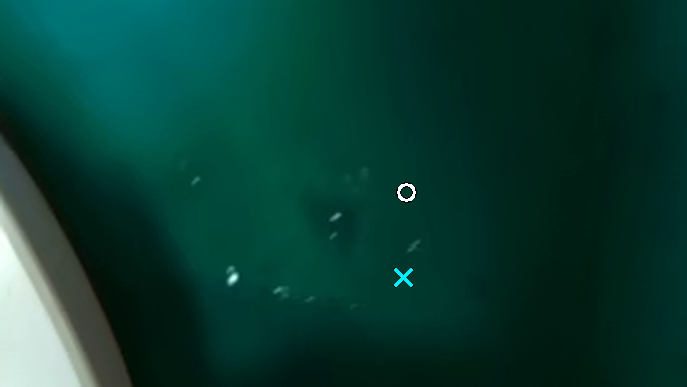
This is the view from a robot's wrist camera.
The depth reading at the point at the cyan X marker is 8.7 centimeters.
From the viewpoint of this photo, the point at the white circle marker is 8.6 centimeters away.
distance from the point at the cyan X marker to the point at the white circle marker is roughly 0.9 centimeters
